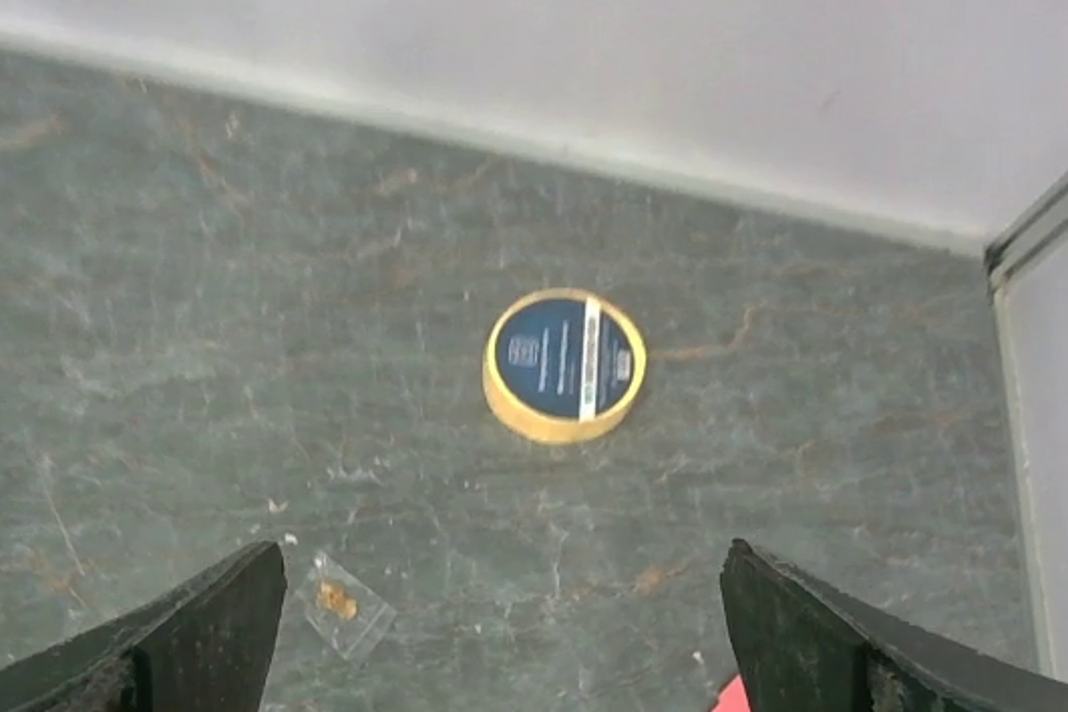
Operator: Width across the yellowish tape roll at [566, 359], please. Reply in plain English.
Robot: Width-wise, the yellowish tape roll at [566, 359] comes in at 10.3 cm.
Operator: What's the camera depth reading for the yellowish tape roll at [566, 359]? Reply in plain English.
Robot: The distance from the camera to the yellowish tape roll at [566, 359] is 52.3 cm.
